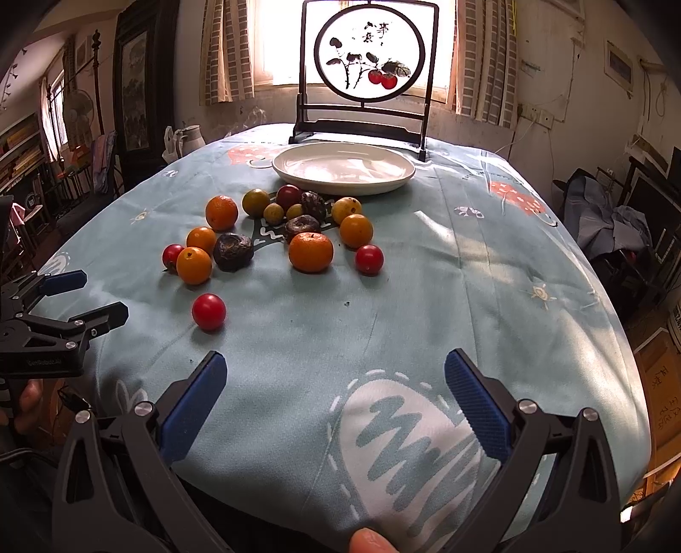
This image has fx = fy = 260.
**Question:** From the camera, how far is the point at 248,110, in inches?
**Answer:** 47.7

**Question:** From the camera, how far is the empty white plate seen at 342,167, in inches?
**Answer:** 18.8

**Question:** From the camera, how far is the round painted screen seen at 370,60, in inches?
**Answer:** 19.5

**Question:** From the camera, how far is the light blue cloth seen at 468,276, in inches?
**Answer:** 10.1

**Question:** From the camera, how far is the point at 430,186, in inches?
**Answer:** 17.2

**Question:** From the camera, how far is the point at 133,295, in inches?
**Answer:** 8.8

